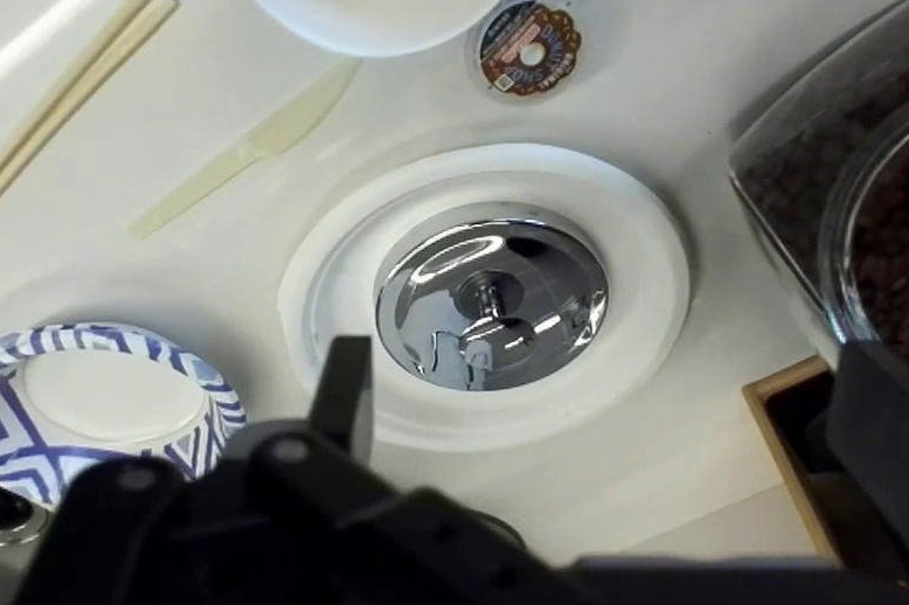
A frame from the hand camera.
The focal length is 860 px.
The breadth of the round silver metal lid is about 128mm.
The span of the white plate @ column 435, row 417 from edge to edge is 217mm.
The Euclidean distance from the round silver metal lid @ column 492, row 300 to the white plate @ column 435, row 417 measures 100mm.
